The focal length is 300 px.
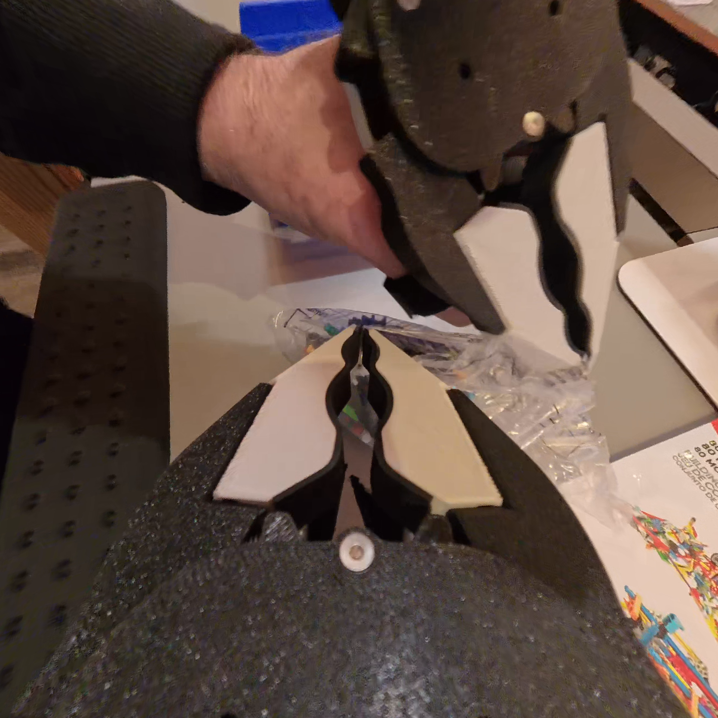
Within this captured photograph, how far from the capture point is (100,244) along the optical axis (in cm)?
28.1

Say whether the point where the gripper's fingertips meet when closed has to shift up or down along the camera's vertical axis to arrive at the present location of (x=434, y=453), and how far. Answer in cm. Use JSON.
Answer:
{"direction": "down", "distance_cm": 3.8}

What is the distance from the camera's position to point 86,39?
0.102 meters

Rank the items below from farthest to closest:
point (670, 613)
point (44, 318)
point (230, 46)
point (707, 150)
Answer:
point (707, 150)
point (44, 318)
point (670, 613)
point (230, 46)

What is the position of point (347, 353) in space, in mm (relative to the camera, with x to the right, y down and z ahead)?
(-5, -2, 117)

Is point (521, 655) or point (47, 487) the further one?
point (47, 487)

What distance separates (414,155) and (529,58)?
0.128 feet

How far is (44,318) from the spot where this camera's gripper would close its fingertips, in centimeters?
27.7

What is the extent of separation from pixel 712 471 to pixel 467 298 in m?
0.256

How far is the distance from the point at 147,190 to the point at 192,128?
0.889ft

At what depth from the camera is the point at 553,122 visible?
0.287 ft

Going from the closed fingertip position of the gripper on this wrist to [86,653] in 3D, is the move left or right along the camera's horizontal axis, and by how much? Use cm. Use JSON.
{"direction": "left", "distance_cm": 4.0}

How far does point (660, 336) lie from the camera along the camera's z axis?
0.867ft

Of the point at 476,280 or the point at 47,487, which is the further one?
the point at 47,487

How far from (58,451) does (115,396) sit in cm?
4.6

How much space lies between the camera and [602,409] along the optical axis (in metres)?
0.237

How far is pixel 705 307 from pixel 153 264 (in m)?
0.507

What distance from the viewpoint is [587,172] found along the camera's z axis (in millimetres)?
99

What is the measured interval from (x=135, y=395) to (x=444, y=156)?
0.826 ft

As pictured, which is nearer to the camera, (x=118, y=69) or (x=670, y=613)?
(x=118, y=69)

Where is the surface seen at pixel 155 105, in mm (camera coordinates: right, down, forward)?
(-76, -94, 112)

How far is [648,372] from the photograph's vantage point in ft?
0.821

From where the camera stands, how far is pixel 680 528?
194mm

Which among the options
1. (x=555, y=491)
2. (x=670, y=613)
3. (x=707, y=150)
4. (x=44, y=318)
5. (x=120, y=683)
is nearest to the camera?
(x=120, y=683)

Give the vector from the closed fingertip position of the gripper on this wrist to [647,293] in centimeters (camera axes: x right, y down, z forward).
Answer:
(26.6, -4.6, 12.6)

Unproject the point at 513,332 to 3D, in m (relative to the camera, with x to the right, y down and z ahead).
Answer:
(0.055, -0.009, 0.107)

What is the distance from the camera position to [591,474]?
20.2cm
